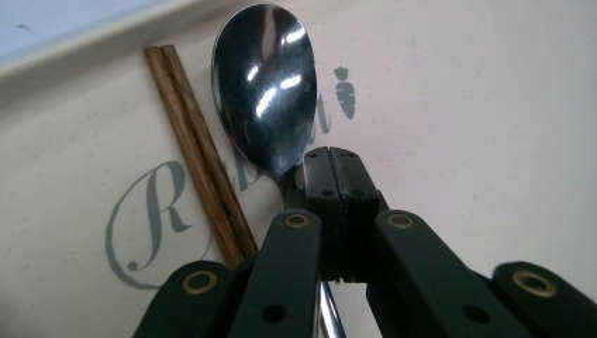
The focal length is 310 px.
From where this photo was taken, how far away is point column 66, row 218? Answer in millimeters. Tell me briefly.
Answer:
80 mm or so.
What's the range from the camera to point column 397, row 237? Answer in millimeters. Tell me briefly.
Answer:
Around 63 mm.
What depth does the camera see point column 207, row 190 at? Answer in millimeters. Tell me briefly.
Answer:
Somewhere near 92 mm.
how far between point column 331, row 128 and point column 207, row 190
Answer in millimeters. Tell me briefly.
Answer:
Estimated: 51 mm.
